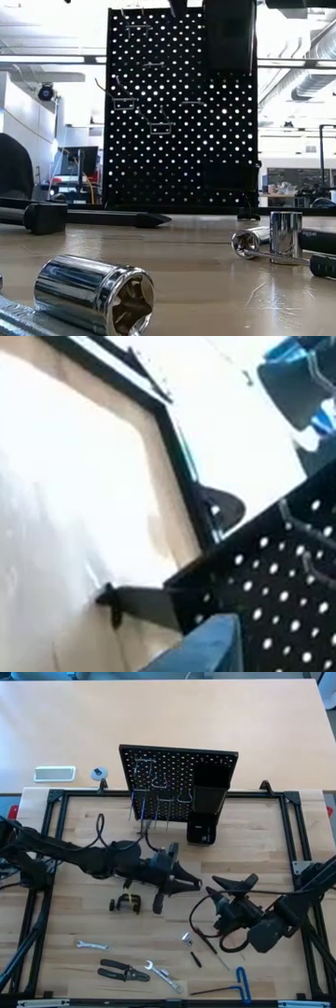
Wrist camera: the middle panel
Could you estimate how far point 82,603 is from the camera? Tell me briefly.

Measured from the camera, point 82,603 is 49.3 centimetres away.

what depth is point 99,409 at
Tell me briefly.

From the viewpoint of this photo, point 99,409 is 69.7 centimetres away.

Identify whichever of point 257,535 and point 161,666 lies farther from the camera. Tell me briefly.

Seen from the camera, of point 257,535 and point 161,666 the further one is point 257,535.

